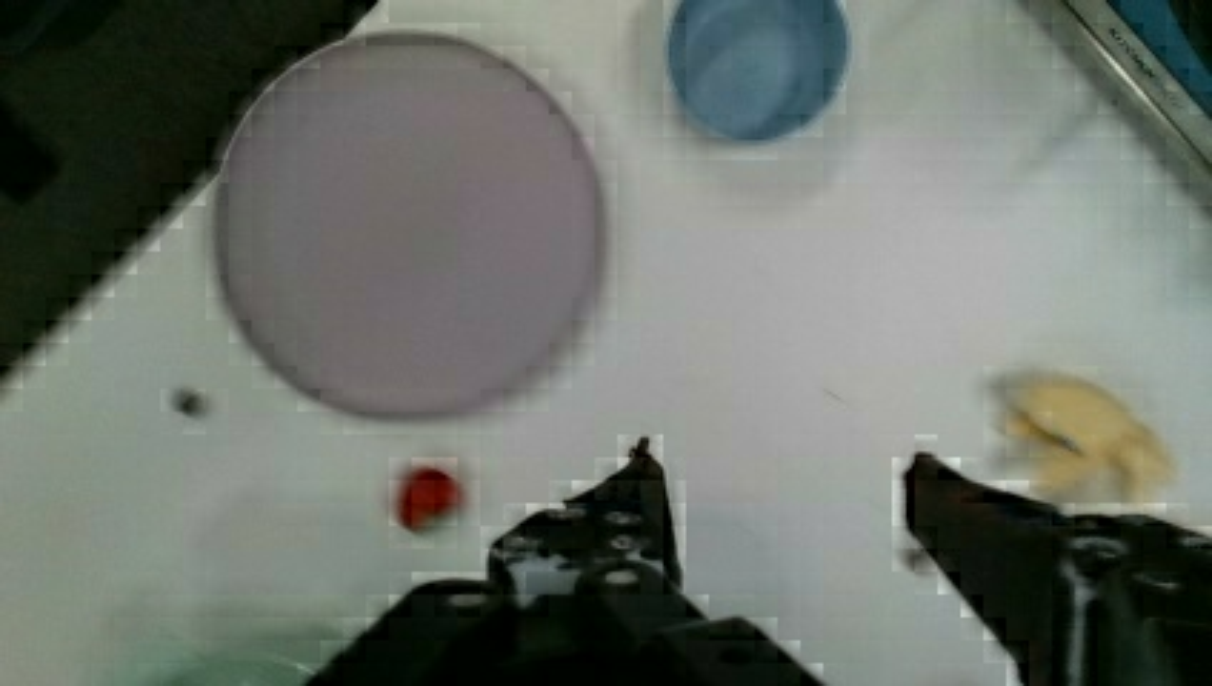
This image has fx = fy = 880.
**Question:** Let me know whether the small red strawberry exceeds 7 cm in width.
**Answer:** no

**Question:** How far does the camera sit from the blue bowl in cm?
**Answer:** The camera is 53.7 cm from the blue bowl.

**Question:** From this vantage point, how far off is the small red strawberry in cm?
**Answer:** 53.5 cm.

